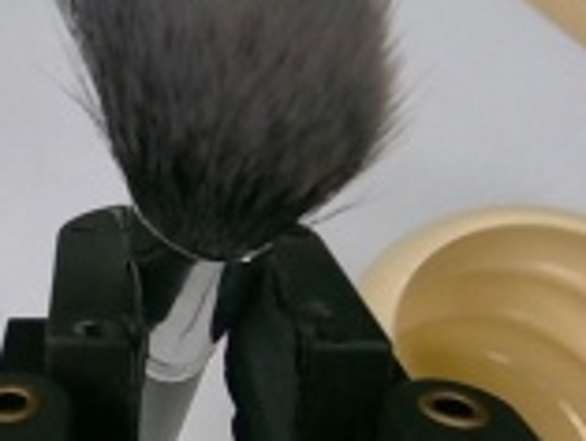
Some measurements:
Input: Of the cup at x=580, y=345 and pixel x=9, y=409, which lies nearer to the camera?
Output: Pixel x=9, y=409.
Input: How far back from the lens is pixel x=326, y=42?
Output: 7.1cm.
Input: Tell me how far into the scene pixel x=293, y=76 sits, measured from the camera.
Output: 7.0cm.
Input: What depth does the camera see pixel x=266, y=360 at?
Output: 8.8cm.
